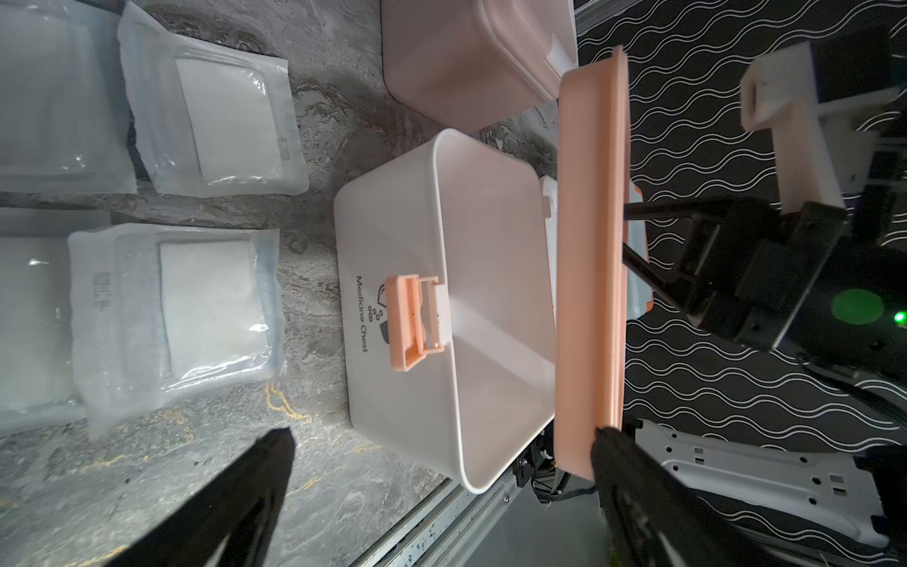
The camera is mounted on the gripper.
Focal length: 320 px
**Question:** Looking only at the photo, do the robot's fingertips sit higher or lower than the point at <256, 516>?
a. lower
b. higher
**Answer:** b

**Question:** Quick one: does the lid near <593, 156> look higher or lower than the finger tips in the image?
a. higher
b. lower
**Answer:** a

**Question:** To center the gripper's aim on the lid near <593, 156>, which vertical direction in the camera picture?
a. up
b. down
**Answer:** a

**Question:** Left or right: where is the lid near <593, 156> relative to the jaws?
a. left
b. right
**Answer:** b

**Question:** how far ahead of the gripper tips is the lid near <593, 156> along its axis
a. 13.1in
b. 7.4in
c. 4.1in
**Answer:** c

